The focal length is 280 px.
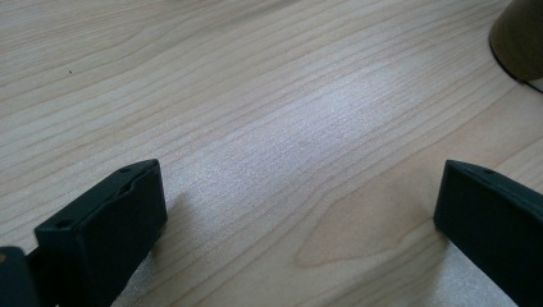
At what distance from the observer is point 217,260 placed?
0.298 feet

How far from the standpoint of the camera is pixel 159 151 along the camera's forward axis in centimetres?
10.9

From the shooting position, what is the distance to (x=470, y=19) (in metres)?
0.14

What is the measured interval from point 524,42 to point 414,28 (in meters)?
0.04

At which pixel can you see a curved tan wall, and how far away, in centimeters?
(521,39), 11.8 centimeters

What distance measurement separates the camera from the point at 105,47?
133 millimetres

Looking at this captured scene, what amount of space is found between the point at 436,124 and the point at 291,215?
0.07 metres

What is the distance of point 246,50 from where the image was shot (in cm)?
13.3

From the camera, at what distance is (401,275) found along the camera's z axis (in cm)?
8.9

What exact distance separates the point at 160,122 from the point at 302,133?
0.06 m

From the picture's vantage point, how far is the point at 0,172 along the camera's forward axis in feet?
0.34

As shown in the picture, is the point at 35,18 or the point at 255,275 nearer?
the point at 255,275

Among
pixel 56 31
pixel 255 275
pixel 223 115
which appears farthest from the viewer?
pixel 56 31

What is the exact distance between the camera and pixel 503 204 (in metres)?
0.06

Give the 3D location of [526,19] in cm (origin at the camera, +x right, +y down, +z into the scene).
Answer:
(10.6, -5.6, 11.5)

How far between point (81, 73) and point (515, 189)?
0.535 ft

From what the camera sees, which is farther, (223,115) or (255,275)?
(223,115)

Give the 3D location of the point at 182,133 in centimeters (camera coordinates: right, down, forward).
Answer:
(-3.6, -0.8, 11.2)
